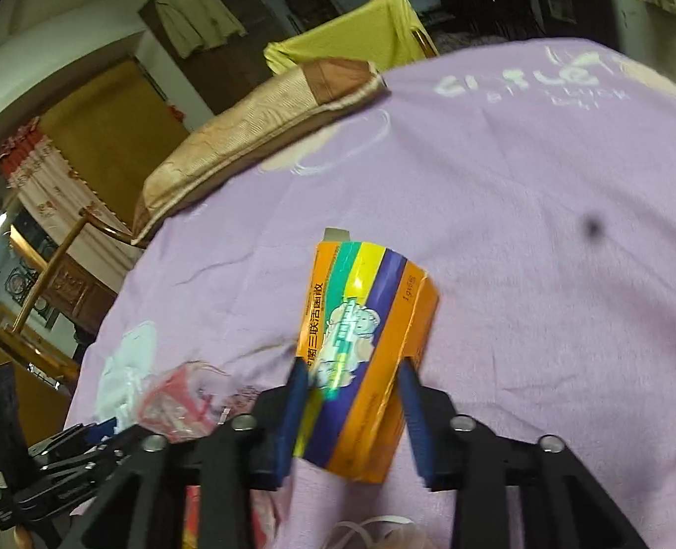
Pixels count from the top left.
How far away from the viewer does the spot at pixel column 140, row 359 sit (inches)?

approx. 11.2 inches

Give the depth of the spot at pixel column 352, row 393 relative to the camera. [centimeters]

approx. 11.3 centimeters

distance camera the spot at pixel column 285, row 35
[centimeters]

approx. 257.9 centimeters

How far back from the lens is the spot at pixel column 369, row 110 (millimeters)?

approx. 416 millimeters

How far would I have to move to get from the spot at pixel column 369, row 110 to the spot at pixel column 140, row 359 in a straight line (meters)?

approx. 0.459 meters

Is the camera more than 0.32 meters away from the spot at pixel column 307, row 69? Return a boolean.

true

